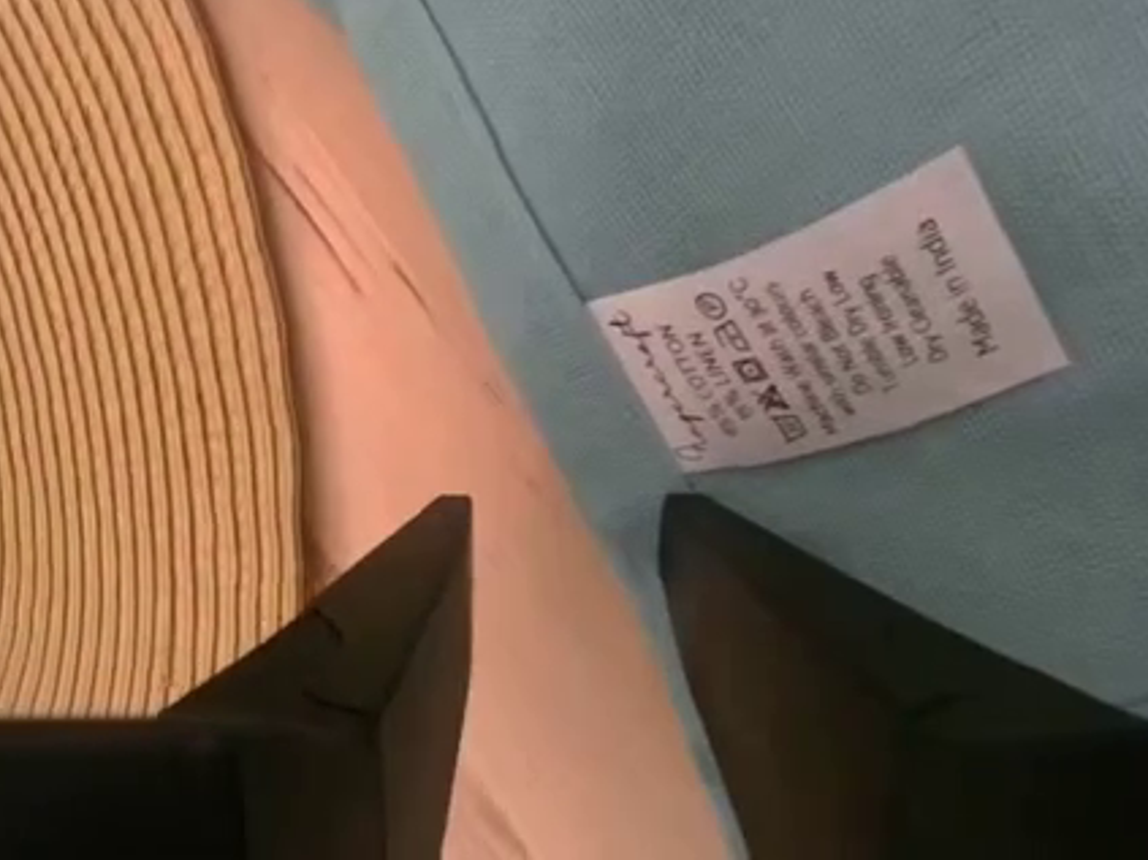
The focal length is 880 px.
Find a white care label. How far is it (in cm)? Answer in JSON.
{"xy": [839, 313], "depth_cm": 8.9}
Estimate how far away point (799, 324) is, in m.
0.091
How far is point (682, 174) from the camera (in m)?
0.091
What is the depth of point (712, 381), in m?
0.096
